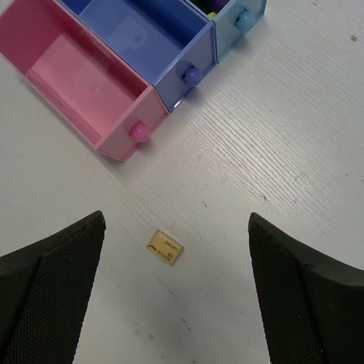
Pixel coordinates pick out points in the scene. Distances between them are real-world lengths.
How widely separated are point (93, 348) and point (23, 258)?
28.2cm

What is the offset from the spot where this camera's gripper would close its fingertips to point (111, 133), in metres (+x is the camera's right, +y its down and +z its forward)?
(-0.057, -0.060, 0.107)

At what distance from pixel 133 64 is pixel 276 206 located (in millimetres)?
220

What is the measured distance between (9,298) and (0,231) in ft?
1.068

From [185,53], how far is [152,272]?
0.217 m

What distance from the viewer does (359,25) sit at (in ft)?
0.997

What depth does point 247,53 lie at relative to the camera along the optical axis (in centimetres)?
32.0

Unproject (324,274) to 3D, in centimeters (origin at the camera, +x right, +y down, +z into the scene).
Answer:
(3.6, 2.4, 7.4)

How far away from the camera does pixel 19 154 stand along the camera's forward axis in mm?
352

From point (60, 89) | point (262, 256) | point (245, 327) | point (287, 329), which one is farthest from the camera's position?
point (60, 89)

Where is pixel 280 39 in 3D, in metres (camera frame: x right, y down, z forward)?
(0.105, -0.153, 0.316)

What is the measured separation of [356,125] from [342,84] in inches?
1.78

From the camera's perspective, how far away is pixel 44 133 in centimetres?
34.9

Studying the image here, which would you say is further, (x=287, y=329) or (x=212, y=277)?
(x=212, y=277)

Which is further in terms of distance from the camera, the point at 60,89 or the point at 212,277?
the point at 60,89

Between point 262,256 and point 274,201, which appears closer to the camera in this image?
point 262,256

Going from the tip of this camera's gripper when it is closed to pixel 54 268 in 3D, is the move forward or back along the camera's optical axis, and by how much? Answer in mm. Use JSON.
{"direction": "back", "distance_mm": 55}

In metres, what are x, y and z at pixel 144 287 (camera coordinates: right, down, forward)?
(-0.040, 0.112, 0.315)

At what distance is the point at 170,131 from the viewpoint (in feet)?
1.069

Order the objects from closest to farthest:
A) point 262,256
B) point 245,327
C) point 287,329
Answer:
point 287,329
point 262,256
point 245,327

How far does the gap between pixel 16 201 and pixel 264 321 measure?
325 mm

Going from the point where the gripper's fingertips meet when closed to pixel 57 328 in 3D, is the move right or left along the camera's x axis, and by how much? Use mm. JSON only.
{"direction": "left", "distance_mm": 38}

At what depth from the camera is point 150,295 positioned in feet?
1.026

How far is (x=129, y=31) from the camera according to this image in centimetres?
33.9

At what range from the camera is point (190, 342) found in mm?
302

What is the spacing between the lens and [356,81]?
300 millimetres

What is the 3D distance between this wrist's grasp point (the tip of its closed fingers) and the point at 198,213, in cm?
16.5
